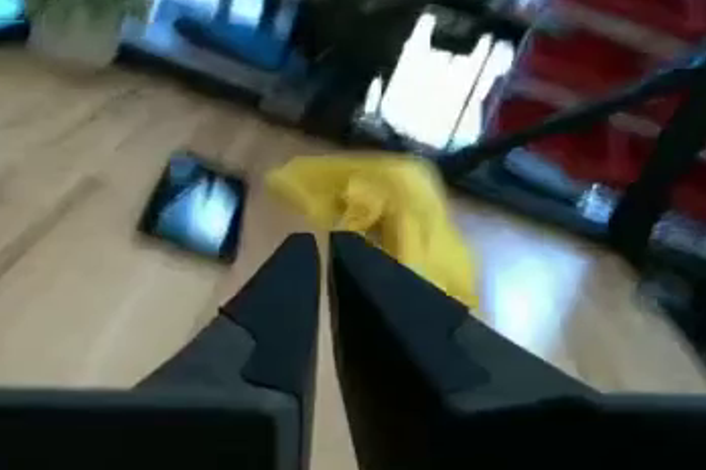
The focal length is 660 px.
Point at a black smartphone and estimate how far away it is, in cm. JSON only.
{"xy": [191, 219], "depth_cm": 52.2}
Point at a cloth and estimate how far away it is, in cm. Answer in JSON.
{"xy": [370, 195], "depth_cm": 56.8}
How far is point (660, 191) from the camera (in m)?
0.750
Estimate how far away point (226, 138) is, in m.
0.723
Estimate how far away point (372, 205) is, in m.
0.562
